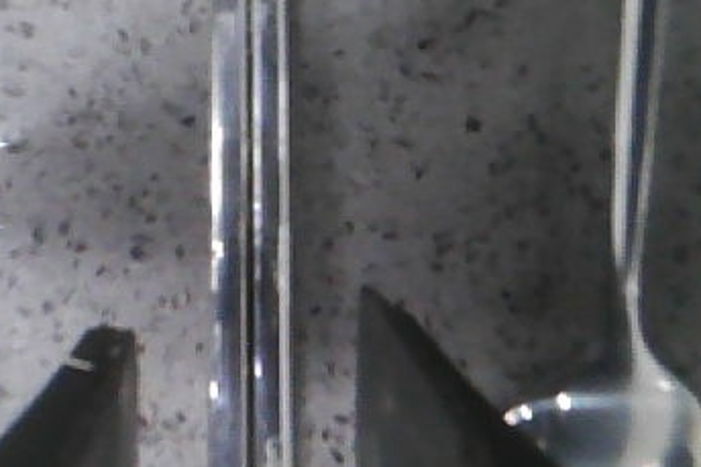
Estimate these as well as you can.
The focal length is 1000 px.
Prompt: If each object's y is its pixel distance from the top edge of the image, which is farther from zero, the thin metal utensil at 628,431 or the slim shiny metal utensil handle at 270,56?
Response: the thin metal utensil

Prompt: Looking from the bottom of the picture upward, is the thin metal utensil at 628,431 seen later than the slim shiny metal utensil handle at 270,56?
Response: no

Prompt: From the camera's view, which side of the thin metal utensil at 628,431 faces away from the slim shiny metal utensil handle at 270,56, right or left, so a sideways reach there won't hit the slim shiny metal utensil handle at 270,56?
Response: right

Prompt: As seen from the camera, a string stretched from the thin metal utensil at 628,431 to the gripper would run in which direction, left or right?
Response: left

